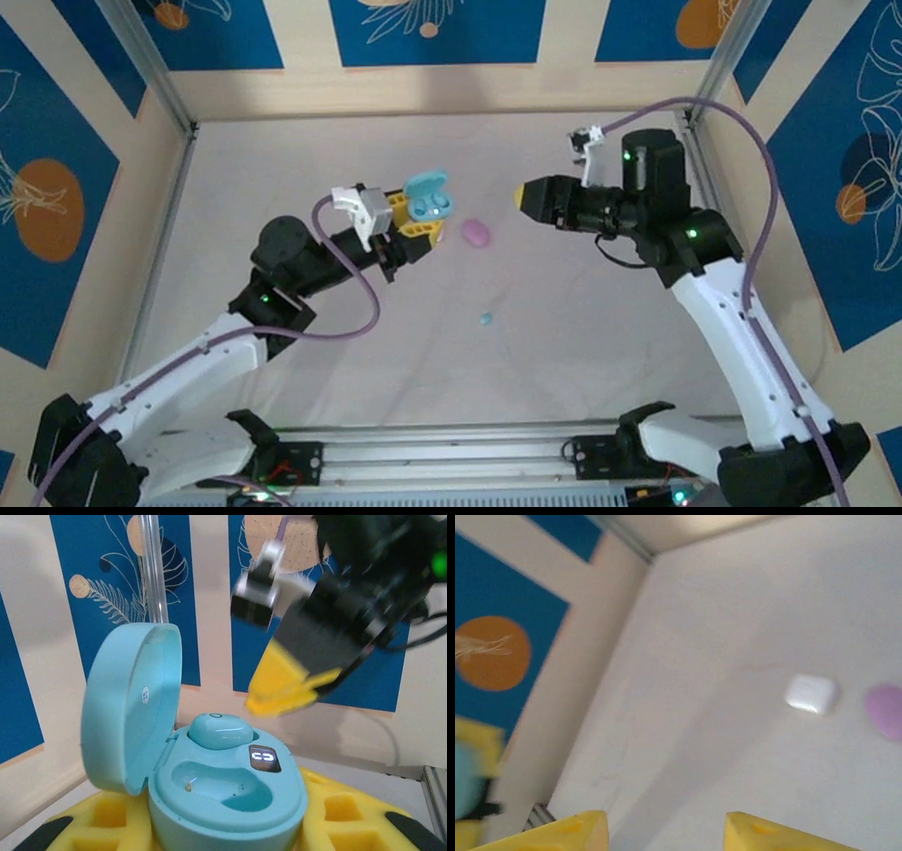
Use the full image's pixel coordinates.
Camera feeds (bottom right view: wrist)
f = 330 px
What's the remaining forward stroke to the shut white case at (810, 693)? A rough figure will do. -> 30 cm
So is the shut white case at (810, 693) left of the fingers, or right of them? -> right
